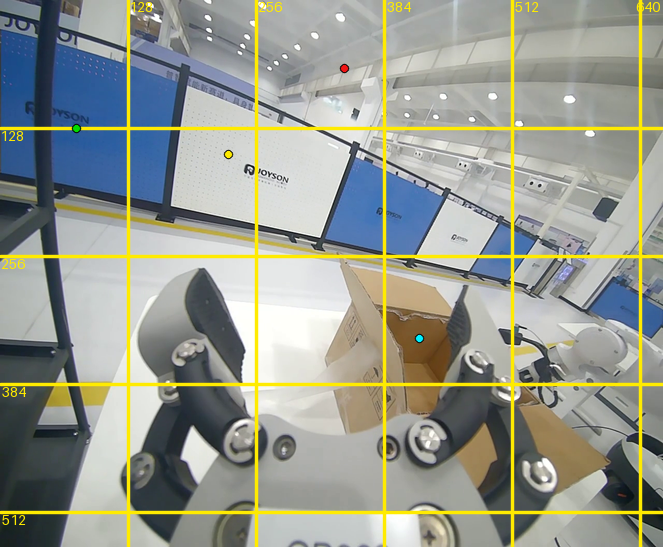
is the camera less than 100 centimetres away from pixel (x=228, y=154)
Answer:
no
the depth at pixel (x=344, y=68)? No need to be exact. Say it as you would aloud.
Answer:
six hundred eighty-three centimetres
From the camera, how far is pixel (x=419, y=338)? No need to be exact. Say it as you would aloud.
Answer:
sixty centimetres
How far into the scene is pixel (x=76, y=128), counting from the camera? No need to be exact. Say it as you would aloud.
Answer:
one hundred sixty centimetres
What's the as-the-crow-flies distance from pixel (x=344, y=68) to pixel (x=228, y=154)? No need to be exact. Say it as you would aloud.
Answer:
six hundred eighty-nine centimetres
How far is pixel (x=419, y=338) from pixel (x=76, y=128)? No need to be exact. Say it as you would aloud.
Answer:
two hundred fifty-nine centimetres
